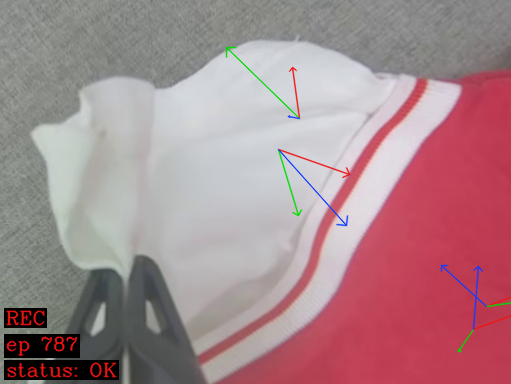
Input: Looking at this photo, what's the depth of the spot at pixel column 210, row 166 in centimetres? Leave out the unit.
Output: 15.9
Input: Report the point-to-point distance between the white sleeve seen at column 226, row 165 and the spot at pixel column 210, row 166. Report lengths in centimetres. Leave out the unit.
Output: 0.5
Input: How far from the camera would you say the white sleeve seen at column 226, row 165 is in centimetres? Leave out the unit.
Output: 16.0
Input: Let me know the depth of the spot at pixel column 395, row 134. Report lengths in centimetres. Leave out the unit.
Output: 17.4
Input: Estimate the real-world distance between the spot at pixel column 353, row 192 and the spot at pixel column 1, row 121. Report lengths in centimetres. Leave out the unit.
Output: 12.2
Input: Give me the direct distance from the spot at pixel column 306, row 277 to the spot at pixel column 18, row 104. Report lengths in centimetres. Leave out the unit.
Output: 11.4
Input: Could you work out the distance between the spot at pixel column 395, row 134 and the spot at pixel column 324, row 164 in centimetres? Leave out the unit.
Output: 2.6
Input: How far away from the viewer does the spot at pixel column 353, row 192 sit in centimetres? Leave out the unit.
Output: 16.9
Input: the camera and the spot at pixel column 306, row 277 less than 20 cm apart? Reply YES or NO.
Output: YES
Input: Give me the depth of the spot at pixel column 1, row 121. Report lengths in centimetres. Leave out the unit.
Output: 15.3
